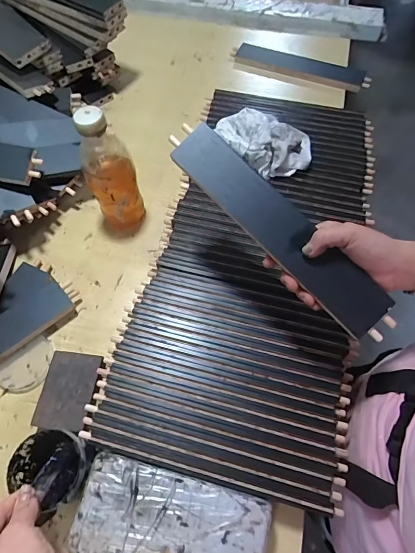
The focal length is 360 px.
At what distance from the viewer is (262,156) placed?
582 millimetres

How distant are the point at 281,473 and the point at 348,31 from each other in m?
1.032

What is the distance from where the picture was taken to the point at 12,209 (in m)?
0.539

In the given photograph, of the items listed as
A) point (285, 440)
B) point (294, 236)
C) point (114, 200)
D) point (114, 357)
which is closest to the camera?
point (294, 236)

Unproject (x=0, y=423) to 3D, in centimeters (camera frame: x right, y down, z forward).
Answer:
(-27.8, 19.8, 48.7)

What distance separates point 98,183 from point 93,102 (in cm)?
35.6

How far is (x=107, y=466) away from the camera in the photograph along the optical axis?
1.328 feet

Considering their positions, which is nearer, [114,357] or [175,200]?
[114,357]

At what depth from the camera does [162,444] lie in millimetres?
425

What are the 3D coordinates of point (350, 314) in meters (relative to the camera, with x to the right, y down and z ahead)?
(0.151, 0.040, 0.384)

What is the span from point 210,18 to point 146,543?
3.753 ft

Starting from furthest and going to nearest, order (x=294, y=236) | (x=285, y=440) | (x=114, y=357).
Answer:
(x=114, y=357) → (x=285, y=440) → (x=294, y=236)

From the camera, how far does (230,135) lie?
1.977 feet

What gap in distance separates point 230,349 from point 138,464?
0.567 feet

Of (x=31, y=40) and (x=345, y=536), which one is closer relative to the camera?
(x=345, y=536)

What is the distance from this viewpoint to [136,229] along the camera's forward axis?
0.631 metres

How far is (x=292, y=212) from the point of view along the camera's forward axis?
1.293 feet

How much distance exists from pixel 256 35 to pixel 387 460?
99.8cm

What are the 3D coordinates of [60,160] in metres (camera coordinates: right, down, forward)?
(-0.244, -0.191, 0.599)

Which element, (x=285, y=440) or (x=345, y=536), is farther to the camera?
(x=345, y=536)

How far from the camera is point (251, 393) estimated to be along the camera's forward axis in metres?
0.451

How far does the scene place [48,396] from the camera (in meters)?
0.481

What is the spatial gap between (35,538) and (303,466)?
10.93 inches
